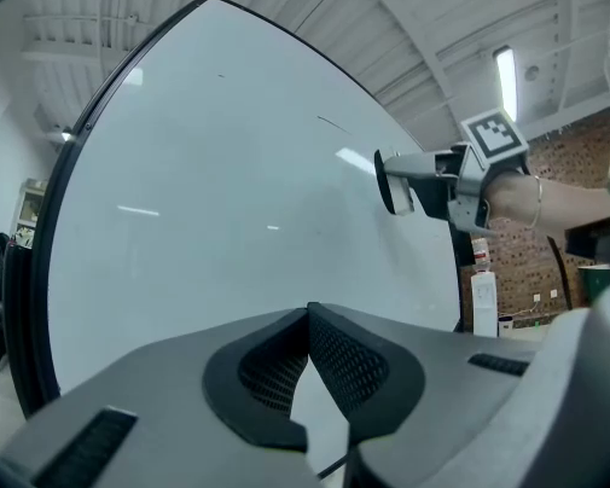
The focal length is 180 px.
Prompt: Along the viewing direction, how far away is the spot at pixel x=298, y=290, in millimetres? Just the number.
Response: 196

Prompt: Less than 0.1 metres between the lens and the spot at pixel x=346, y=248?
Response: no

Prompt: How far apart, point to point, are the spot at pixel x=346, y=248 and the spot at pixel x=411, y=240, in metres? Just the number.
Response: 0.259

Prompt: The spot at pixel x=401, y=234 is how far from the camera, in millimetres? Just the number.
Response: 380

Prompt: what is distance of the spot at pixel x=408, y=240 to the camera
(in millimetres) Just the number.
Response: 403

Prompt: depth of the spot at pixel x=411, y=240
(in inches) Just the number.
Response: 16.3

